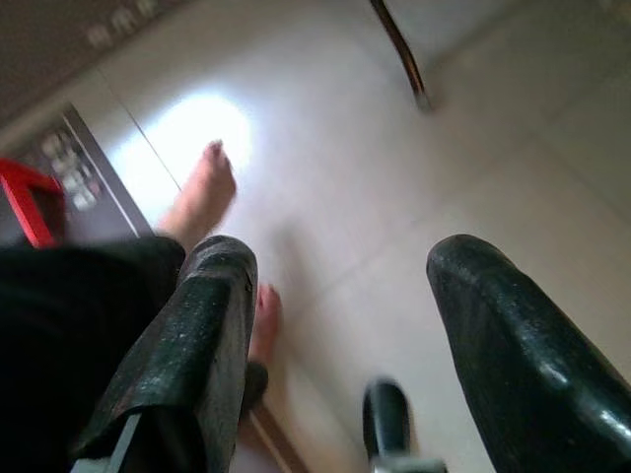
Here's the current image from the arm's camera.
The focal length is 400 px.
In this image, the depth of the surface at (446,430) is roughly 60.2cm.
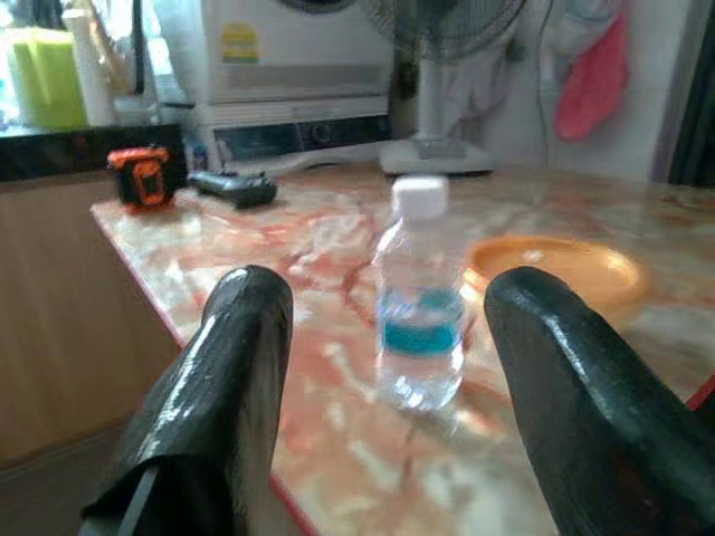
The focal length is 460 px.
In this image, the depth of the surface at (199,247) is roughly 55.5cm.
